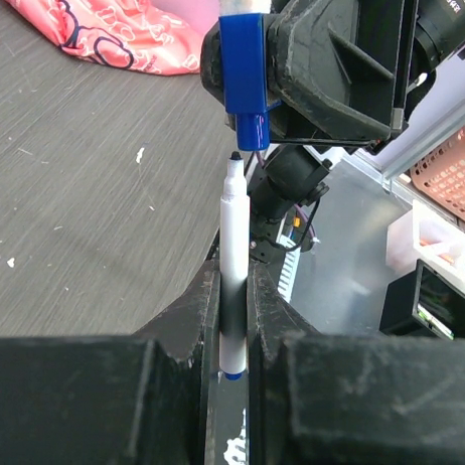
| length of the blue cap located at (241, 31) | 1.3 inches |
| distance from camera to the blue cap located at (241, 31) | 3.6 inches |
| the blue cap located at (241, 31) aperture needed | 0.4 inches |
